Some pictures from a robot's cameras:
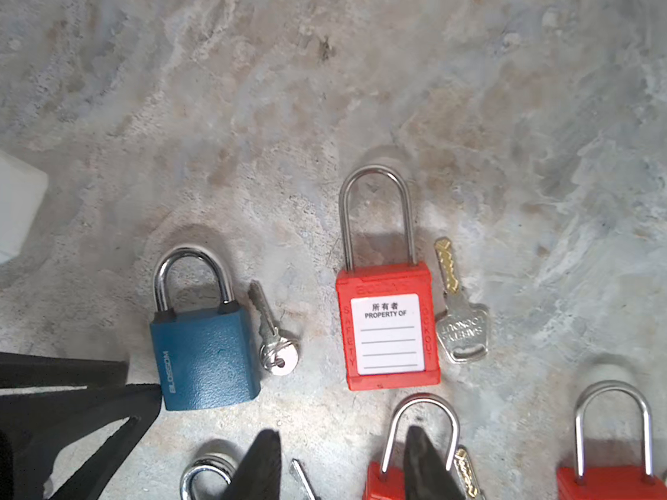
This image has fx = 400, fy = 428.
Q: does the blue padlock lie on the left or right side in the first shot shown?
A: left
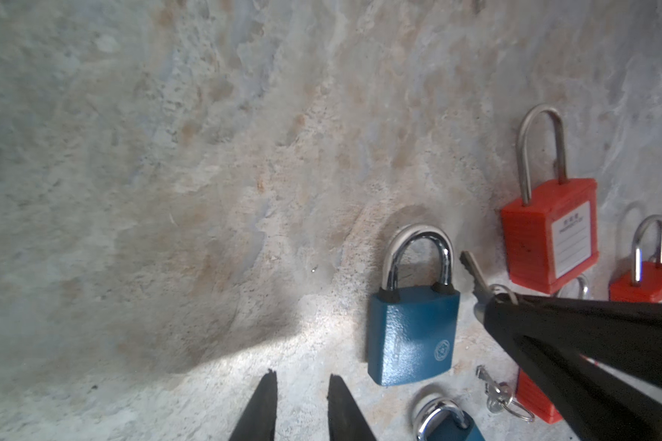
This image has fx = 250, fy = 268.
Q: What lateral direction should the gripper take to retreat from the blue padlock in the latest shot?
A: left
